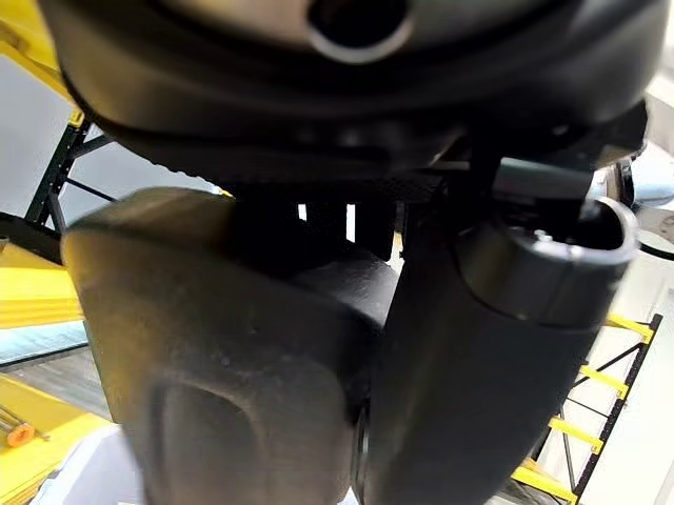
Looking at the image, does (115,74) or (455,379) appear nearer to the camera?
(115,74)

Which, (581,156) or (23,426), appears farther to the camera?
(23,426)

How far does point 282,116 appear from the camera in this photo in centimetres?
6.0

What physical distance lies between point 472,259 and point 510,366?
0.028 m

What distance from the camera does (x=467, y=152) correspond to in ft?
0.218

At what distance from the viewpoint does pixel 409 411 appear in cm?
8.7

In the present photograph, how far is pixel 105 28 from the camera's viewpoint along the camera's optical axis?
0.169 feet

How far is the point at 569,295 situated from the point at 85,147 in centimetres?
114.3

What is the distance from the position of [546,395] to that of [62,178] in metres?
1.192

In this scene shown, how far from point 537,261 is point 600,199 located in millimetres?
24

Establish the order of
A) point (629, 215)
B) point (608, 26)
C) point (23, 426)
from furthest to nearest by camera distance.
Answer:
1. point (23, 426)
2. point (629, 215)
3. point (608, 26)

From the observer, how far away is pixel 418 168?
0.074 metres

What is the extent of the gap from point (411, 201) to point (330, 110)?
4.5cm

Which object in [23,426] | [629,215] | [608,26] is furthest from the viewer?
[23,426]

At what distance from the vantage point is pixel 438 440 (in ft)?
0.293

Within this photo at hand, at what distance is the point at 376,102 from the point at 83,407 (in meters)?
1.374

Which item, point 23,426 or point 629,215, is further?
point 23,426

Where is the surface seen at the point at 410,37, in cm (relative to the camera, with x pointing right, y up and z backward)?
(0.9, 3.6, -5.0)

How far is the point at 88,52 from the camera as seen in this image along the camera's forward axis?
5.4cm

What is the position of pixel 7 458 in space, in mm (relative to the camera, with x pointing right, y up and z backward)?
(-644, -358, -587)

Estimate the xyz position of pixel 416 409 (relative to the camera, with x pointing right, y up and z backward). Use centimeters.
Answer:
(1.8, -3.8, -8.6)

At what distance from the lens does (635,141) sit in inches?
2.52

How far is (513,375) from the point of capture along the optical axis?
7.6cm
